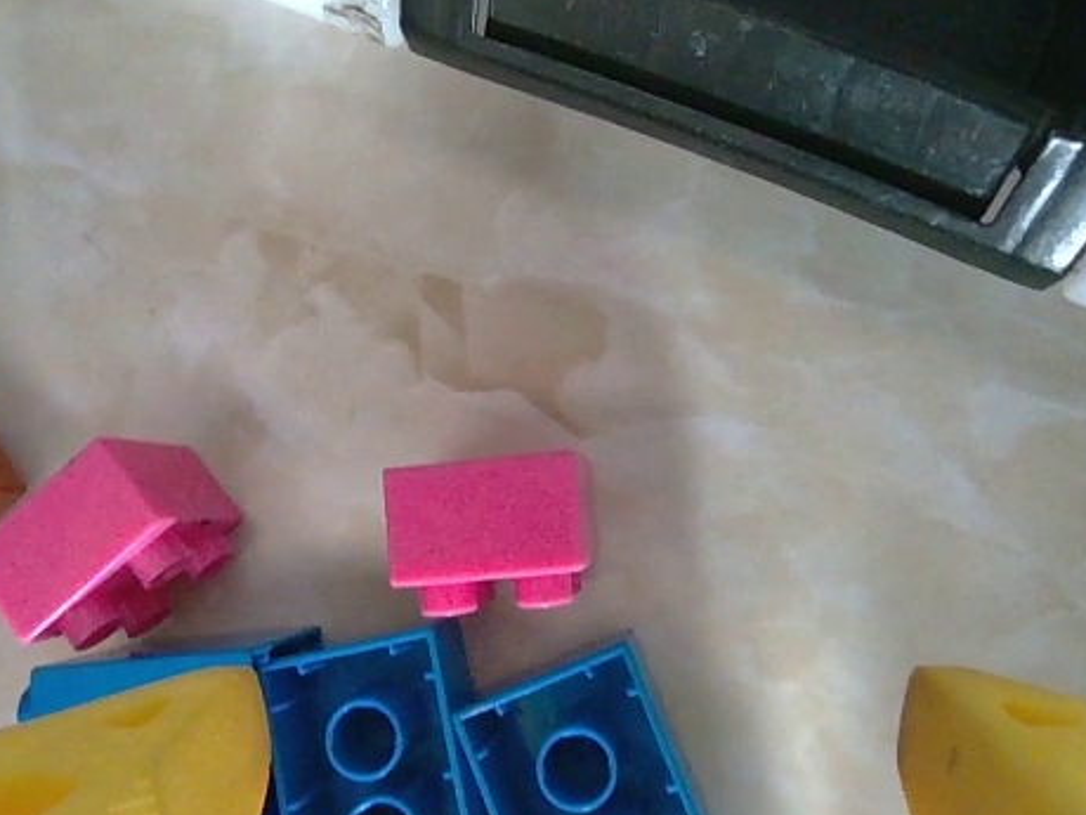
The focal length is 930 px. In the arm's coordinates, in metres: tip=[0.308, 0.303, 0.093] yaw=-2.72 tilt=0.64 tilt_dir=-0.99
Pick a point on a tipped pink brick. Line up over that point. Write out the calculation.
Tipped pink brick: at (489, 520)
Where the gripper would land: (626, 645)
Offset right in the picture ≈ -0.021 m
Offset up in the picture ≈ 0.020 m
Picture right, in the arm's axes = (cos(yaw), sin(yaw)) = (cos(-2.72), sin(-2.72)) = (-0.912, -0.409)
Picture up, in the arm's axes = (-sin(yaw), cos(yaw)) = (0.409, -0.912)
Move = offset right × picture right + offset up × picture up = -0.021 × (-0.912, -0.409) + 0.020 × (0.409, -0.912) = (0.027, -0.010) m
New position = tip + move = (0.308, 0.303) + (0.027, -0.010) = (0.335, 0.293) m
Length of the move = √(0.027² + (-0.010)²) = 0.029 m
Lined up before moving (within 0.02 m)? 0.029 ≥ 0.02, so no
